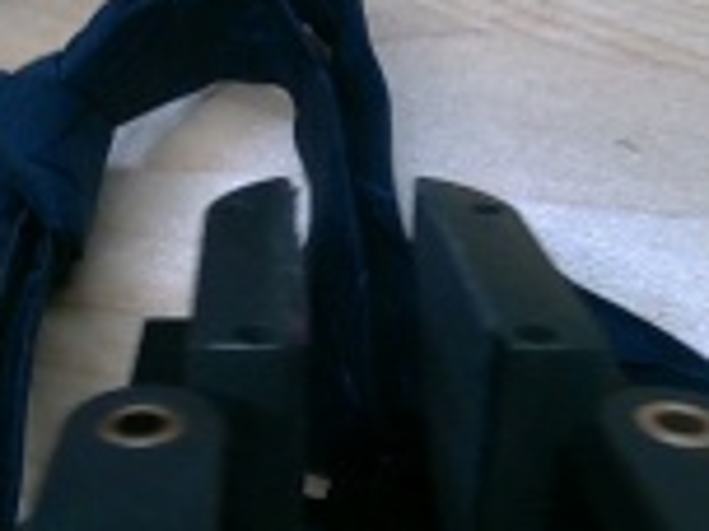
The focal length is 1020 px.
<question>Which is at less depth: point (398,132) or point (263,374)?</question>
<answer>Point (263,374)</answer>
<question>Which is at less depth: point (664,430) or point (394,44)?</question>
<answer>Point (664,430)</answer>
<question>Which is at less depth: point (412,477) or point (174,30)?</question>
<answer>Point (412,477)</answer>
<question>Estimate the distance between the camera and point (580,402).</question>
<answer>~7.3 cm</answer>
<question>Tell me how far it is between point (394,44) and point (412,477).</question>
<answer>~6.2 cm</answer>
<question>Next, the distance between point (580,402) and point (174,30).</question>
<answer>~6.4 cm</answer>
